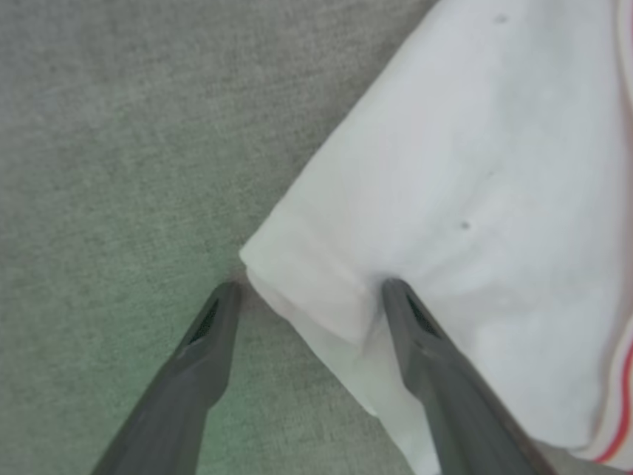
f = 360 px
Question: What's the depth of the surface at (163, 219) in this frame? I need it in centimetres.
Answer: It's roughly 10.1 cm from the lens.

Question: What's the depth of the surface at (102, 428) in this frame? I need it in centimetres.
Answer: It's roughly 10.7 cm from the lens.

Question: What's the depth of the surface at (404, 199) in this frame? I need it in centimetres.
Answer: It's roughly 9.7 cm from the lens.

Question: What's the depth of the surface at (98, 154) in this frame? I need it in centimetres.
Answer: It's roughly 9.8 cm from the lens.

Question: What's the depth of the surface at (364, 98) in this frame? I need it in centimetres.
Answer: It's roughly 9.8 cm from the lens.

